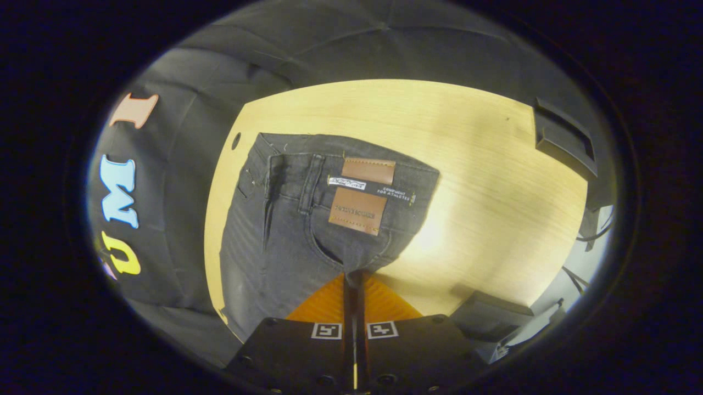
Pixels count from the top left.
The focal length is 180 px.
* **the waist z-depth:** 0.154 m
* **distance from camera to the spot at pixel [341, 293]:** 0.107 m
